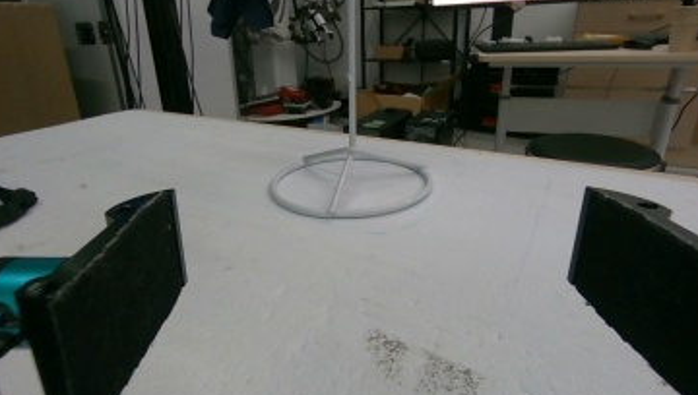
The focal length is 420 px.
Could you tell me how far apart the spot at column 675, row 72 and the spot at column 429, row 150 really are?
Approximately 60 inches.
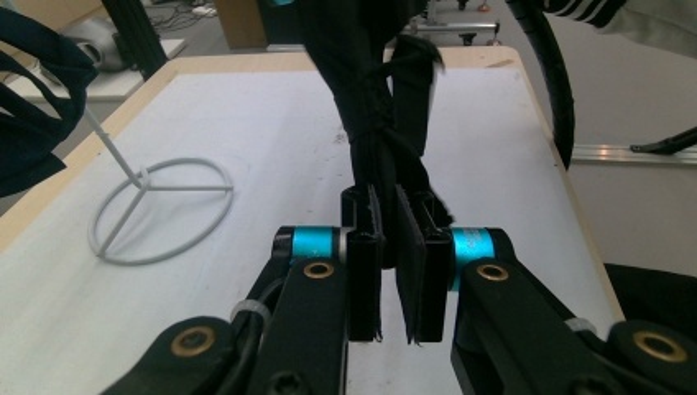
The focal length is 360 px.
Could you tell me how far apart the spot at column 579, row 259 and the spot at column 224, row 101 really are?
Approximately 17 inches.
